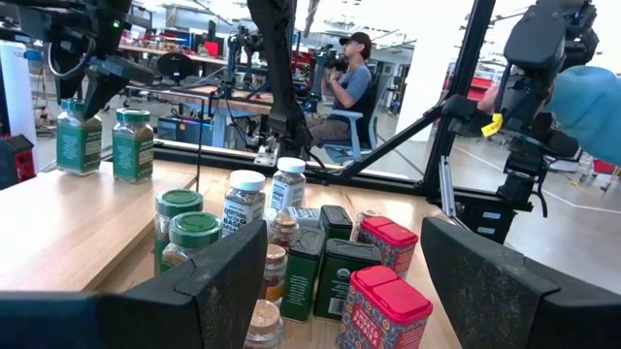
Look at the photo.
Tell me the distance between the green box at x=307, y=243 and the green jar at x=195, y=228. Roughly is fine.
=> about 11 cm
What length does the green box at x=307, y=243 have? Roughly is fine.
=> about 9 cm
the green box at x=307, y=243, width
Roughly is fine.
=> about 3 cm
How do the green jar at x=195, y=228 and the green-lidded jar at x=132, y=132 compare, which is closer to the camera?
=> the green jar
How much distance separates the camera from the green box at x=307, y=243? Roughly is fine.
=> about 32 cm
